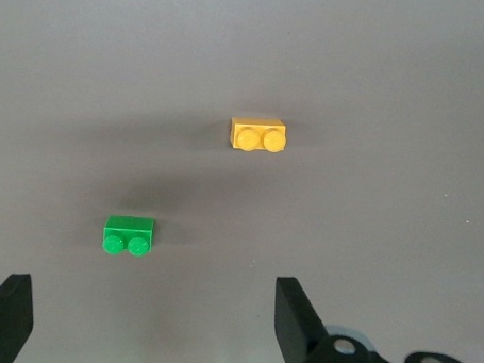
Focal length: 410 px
1. Explaining to a person looking back at the camera: is the green brick at pixel (126, 233) on their left or right relative to the yellow block at pixel (250, 134)?
right
2. If the arm swaps the places of the green brick at pixel (126, 233) and the yellow block at pixel (250, 134), which way does the yellow block at pixel (250, 134) travel in the image, right or left?
left
